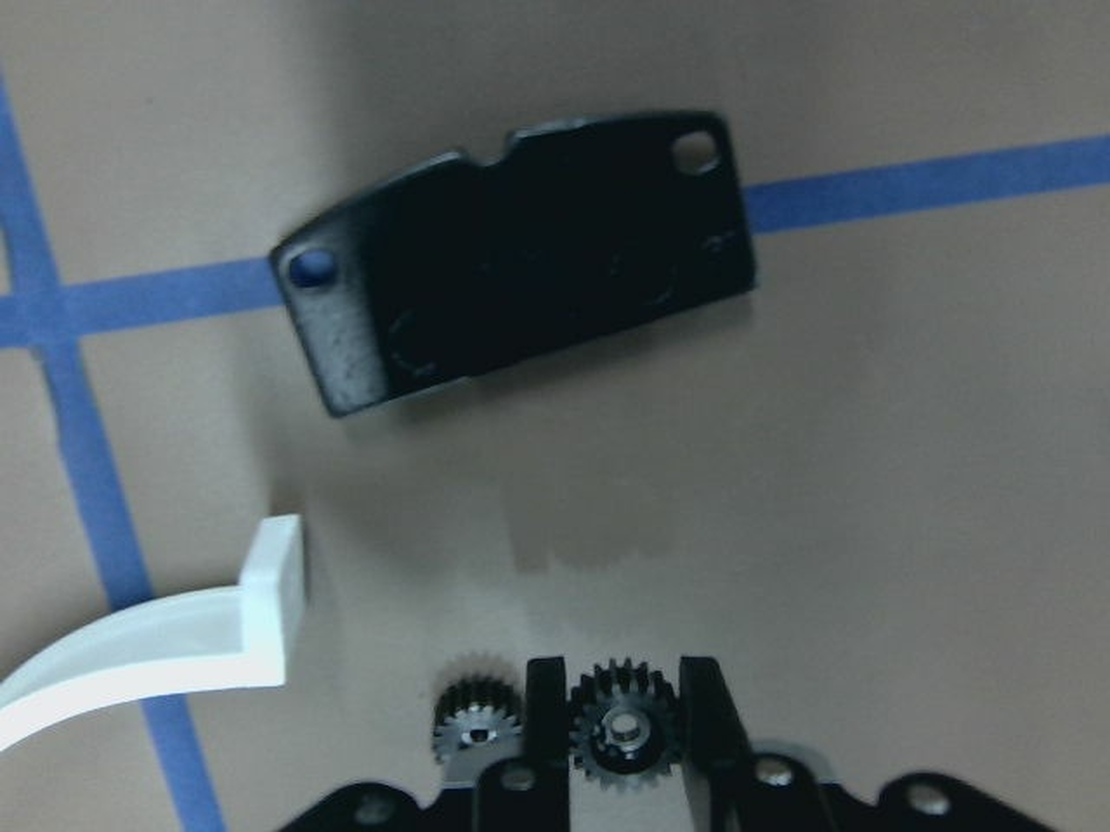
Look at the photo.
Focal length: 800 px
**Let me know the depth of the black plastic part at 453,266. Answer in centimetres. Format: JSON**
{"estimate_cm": 15.2}

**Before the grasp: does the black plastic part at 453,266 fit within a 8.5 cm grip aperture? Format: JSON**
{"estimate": true}

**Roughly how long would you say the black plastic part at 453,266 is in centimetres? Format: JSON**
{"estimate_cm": 8.9}

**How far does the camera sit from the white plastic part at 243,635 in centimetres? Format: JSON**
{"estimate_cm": 15.2}

